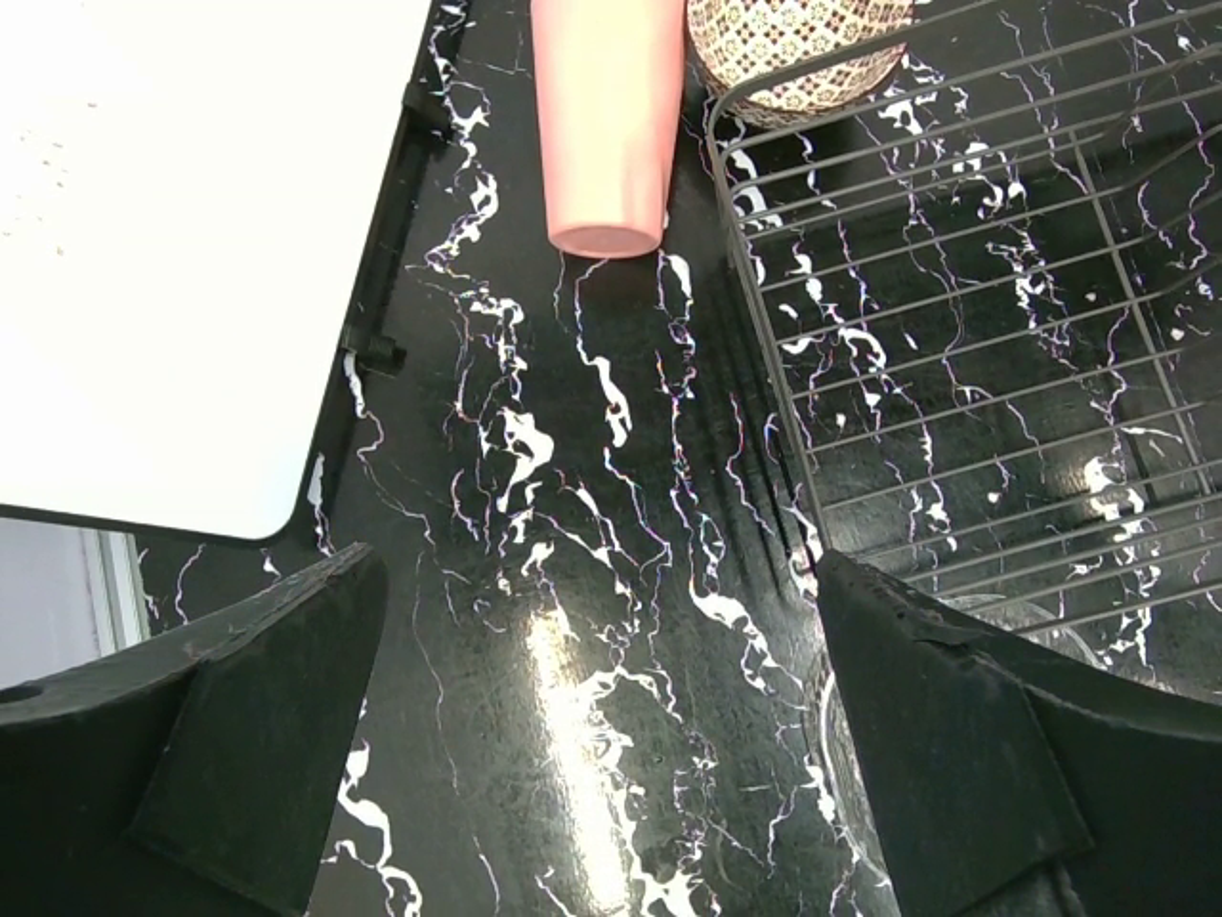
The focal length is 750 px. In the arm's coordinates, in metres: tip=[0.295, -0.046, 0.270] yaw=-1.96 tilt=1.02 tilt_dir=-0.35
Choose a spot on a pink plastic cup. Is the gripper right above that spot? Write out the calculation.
Pink plastic cup: at (611, 115)
Spot straight below the gripper: (641, 573)
Offset right in the image: about -0.014 m
Offset up in the image: about 0.223 m
Image right, in the arm's axes = (cos(yaw), sin(yaw)) = (cos(-1.96), sin(-1.96)) = (-0.379, -0.925)
Image up, in the arm's axes = (-sin(yaw), cos(yaw)) = (0.925, -0.379)
Move = offset right * image right + offset up * image up = -0.014 * (-0.379, -0.925) + 0.223 * (0.925, -0.379) = (0.212, -0.072) m
New position = tip + move = (0.295, -0.046) + (0.212, -0.072) = (0.507, -0.118) m
Distance to move = sqrt(0.212^2 + (-0.072)^2) = 0.224 m
Lined up (within 0.02 m)? 0.224 >= 0.02, so no
